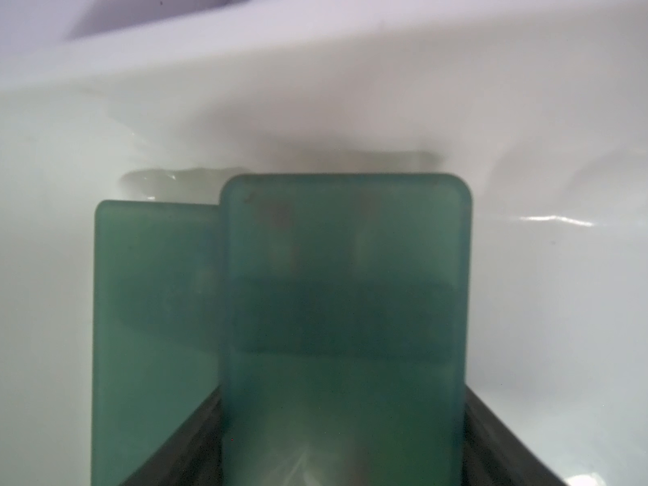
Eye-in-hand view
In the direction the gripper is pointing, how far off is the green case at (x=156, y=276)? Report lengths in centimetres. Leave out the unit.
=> 3.2
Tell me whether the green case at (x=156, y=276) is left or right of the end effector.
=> left
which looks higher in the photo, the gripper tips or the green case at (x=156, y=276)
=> the green case at (x=156, y=276)
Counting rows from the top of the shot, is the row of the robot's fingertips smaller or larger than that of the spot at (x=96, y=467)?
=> smaller
